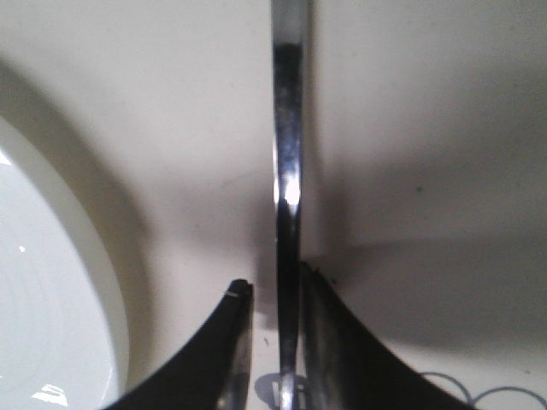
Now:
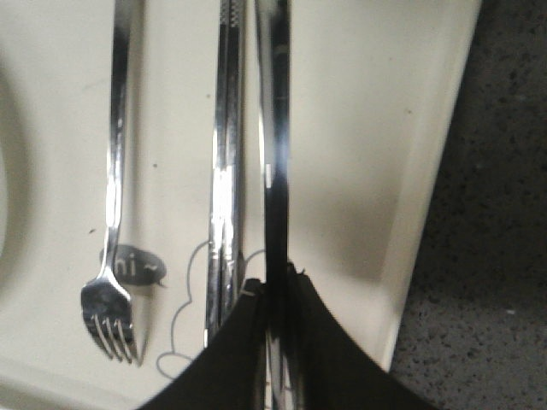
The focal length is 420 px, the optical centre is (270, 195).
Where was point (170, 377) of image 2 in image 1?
out of view
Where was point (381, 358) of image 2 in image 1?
out of view
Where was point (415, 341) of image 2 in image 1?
out of view
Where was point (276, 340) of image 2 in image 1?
on the gripper
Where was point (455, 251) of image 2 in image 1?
out of view
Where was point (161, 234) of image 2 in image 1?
hidden
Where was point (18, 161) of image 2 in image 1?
[141, 274]
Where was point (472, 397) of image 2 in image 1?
out of view
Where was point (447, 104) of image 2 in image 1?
out of view
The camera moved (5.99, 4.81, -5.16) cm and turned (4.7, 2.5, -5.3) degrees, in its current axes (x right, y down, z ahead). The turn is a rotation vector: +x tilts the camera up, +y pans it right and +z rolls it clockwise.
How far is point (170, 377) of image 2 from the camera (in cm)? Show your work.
Match in image 1: out of view, so can't triangulate
Depth by eye ~ 19.4 cm
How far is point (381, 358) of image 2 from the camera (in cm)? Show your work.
Match in image 1: out of view, so can't triangulate
Depth by eye ~ 16.1 cm
